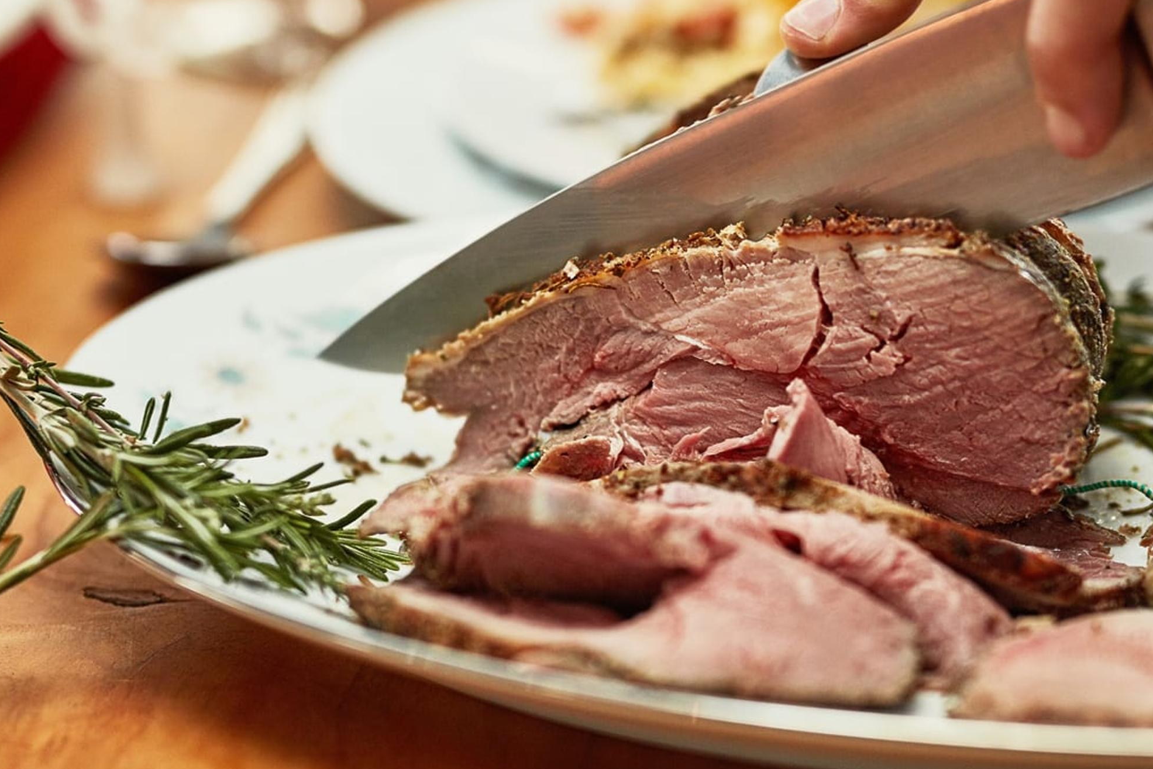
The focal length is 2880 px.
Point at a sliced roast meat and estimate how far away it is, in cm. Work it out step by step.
Location: (806, 319)
Edges: (409, 366), (1102, 353)
Size in pixels = √((1102 - 409)² + (366 - 353)²) = 693 px
Actual size ≈ 13.9 cm
Distance from the camera = focal length · actual size / size in pixels = 2880 · 13.9 / 693 = 57.8 cm
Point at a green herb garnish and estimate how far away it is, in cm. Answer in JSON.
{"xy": [130, 503], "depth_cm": 52.5}
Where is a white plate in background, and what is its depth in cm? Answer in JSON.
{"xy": [554, 130], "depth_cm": 75.2}
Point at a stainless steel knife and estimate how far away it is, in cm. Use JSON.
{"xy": [873, 137], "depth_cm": 55.5}
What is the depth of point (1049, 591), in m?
0.517
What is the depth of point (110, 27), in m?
0.772
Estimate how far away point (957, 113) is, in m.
0.542
